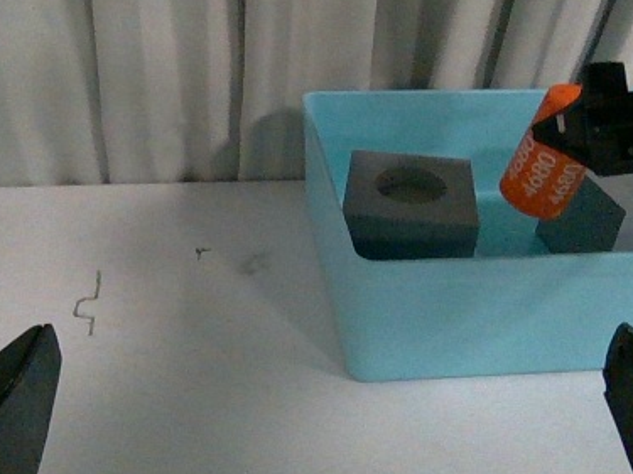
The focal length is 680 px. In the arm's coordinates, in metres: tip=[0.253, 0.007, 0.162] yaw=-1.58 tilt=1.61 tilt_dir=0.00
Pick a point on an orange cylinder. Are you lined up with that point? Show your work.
Orange cylinder: pixel (542, 172)
Spot straight below the gripper: below the image
Offset right in the image ≈ 0.160 m
Offset up in the image ≈ 0.269 m
Image right, in the arm's axes = (cos(yaw), sin(yaw)) = (cos(-1.58), sin(-1.58)) = (-0.009, -1.000)
Image up, in the arm's axes = (-sin(yaw), cos(yaw)) = (1.000, -0.009)
Move = offset right × image right + offset up × image up = 0.160 × (-0.009, -1.000) + 0.269 × (1.000, -0.009) = (0.268, -0.162) m
New position = tip + move = (0.253, 0.007) + (0.268, -0.162) = (0.521, -0.155) m
Distance to move = √(0.268² + (-0.162)²) = 0.313 m
Lined up (within 0.02 m)? 0.313 ≥ 0.02, so no
